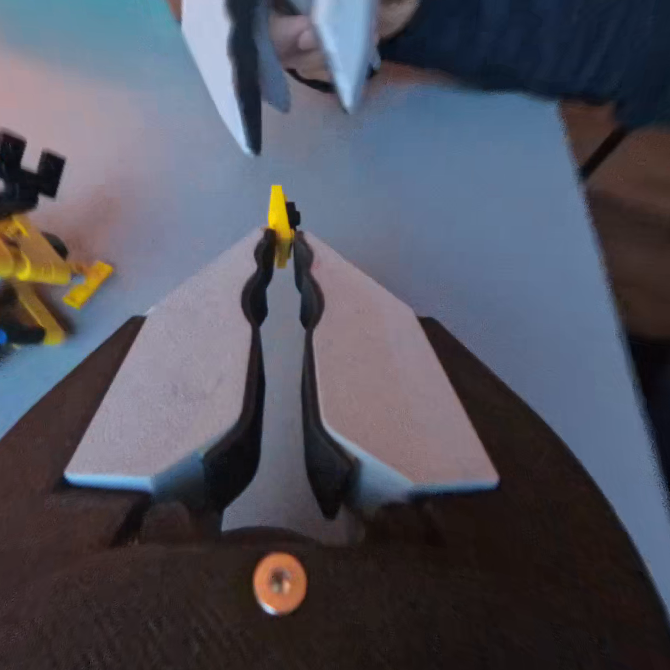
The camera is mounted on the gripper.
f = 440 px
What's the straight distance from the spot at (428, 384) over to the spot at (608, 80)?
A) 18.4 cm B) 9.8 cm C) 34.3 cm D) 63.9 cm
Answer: C
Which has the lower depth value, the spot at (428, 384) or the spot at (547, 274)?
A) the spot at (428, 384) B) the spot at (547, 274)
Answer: A
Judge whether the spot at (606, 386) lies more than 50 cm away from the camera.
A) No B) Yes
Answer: A
